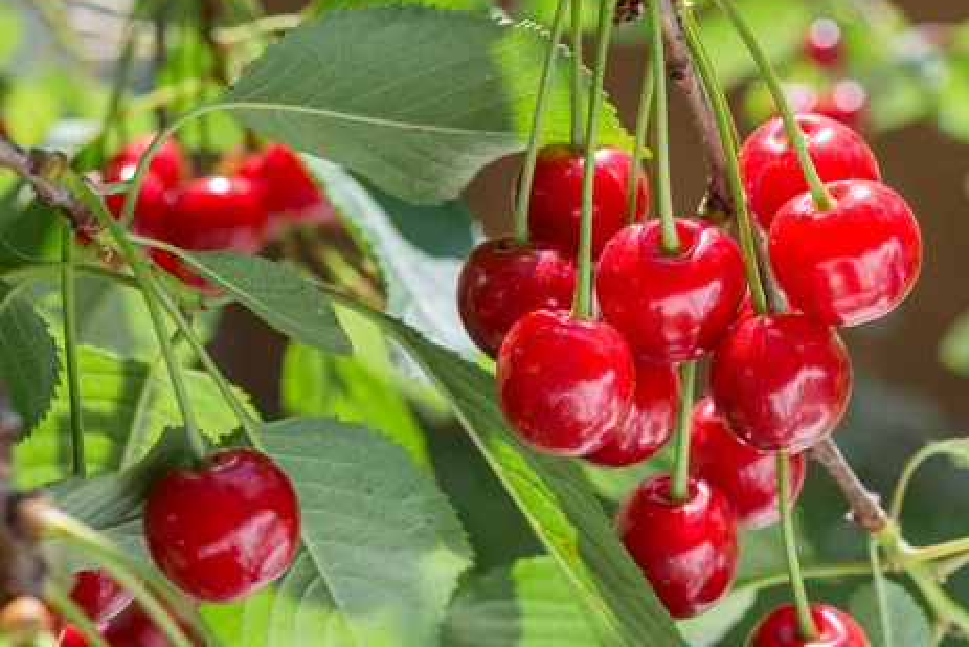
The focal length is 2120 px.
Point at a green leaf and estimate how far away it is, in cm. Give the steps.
Pixel: (407, 97)
Edge pixels: (227, 93), (612, 109)
Apparent span = sqrt((612 - 227)^2 + (109 - 93)^2) = 385 px
Physical span: about 5.5 cm
Distance from the camera = focal length * physical span / apparent span = 2120 * 5.5 / 385 = 30.3 cm
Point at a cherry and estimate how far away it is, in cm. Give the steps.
Pixel: (224, 526)
Edge pixels: (153, 560), (296, 493)
Apparent span = sqrt((296 - 153)^2 + (560 - 493)^2) = 158 px
Physical span: about 2.0 cm
Distance from the camera = focal length * physical span / apparent span = 2120 * 2.0 / 158 = 26.8 cm
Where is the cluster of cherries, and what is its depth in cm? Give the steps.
Pixel: (689, 323)
Edge pixels: (622, 541), (777, 122)
Apparent span = sqrt((777 - 622)^2 + (541 - 122)^2) = 447 px
Physical span: about 5.9 cm
Distance from the camera = focal length * physical span / apparent span = 2120 * 5.9 / 447 = 28.0 cm
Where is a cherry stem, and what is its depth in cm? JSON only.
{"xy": [589, 149], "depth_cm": 28.1}
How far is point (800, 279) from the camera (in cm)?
27.5
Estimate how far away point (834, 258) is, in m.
0.27
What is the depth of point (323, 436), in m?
0.30
